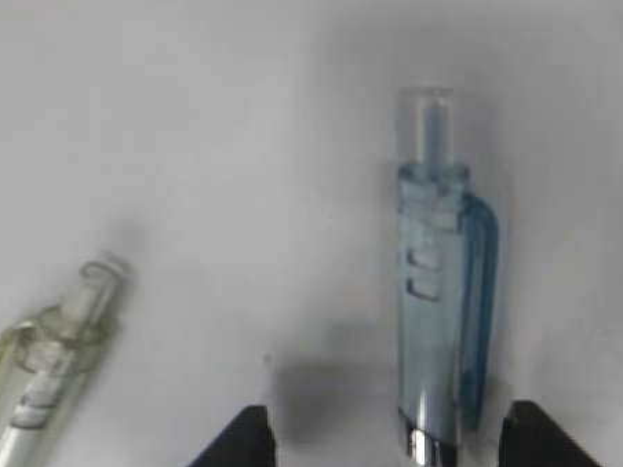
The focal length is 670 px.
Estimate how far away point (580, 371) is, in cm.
12.1
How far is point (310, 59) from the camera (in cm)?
10.0
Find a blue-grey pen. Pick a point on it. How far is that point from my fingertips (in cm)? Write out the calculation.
Where the fingertips would meet: pixel (383, 422), depth ≈ 12.1 cm
Blue-grey pen: pixel (447, 225), depth ≈ 10.2 cm
Ahead = object depth - fingertip depth = 10.2 - 12.1 = -1.9 cm
Right of the fingertips ≈ 1.0 cm
Down from the fingertips ≈ -3.4 cm
Total distance = √(ahead² + right² + down²) = √((-1.9)² + 1.0² + (-3.4)²) = 4.0 cm
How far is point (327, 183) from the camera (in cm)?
10.8
